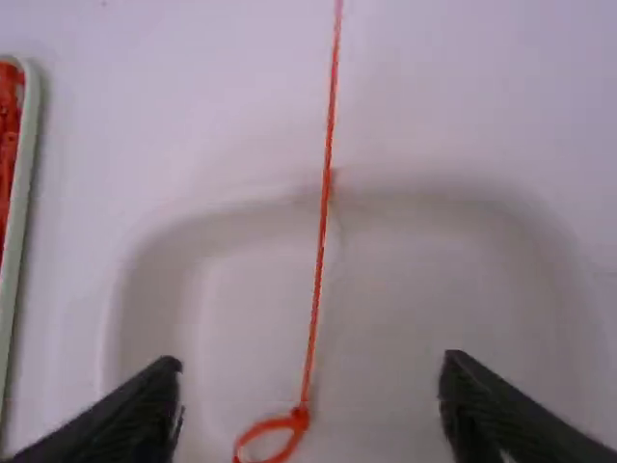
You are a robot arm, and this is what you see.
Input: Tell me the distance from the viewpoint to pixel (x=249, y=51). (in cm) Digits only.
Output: 21.7
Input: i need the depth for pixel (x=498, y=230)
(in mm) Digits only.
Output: 146
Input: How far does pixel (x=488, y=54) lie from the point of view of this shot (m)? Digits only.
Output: 0.177
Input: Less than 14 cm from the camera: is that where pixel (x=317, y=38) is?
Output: nope
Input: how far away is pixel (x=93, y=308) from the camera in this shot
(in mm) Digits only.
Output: 224
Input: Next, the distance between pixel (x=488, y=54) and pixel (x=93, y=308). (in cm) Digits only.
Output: 25.3
